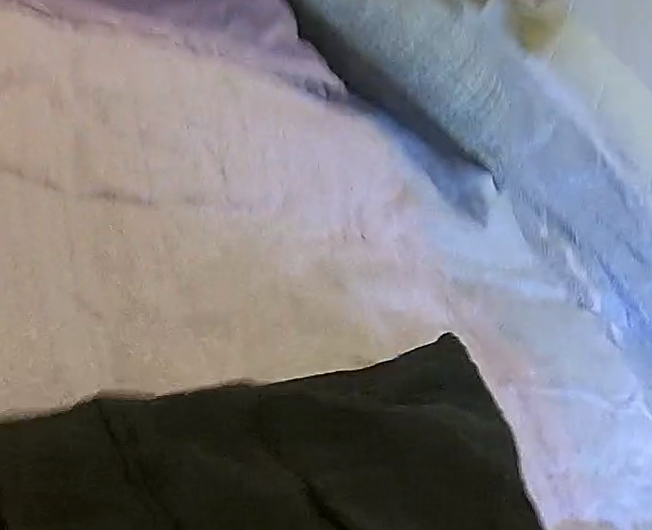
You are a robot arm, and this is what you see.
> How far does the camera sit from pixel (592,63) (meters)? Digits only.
1.590
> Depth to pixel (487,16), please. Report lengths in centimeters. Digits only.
190.8
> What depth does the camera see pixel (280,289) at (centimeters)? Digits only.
46.7
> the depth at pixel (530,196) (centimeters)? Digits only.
94.7
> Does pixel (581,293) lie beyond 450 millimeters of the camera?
yes
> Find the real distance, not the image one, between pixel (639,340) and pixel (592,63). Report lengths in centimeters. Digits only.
98.5
